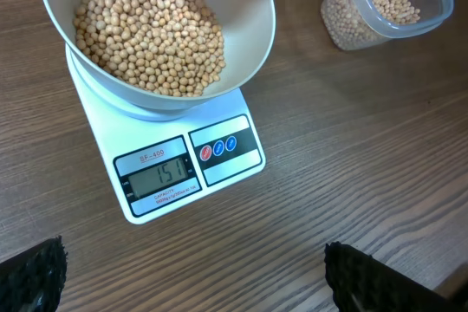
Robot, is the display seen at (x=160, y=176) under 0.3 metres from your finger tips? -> yes
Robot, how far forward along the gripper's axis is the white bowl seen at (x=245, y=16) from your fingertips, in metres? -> about 0.208 metres
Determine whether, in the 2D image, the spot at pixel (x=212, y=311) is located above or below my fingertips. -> below
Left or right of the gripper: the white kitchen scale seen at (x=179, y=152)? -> left
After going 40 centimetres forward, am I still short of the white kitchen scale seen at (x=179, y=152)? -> no
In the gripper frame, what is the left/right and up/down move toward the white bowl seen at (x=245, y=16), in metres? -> right by 0.038 metres; up by 0.075 metres
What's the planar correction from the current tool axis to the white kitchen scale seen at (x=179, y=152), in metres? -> left by 0.021 metres; down by 0.040 metres
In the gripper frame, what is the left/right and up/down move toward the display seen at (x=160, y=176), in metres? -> left by 0.038 metres; down by 0.056 metres
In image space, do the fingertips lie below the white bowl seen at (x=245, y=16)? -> yes
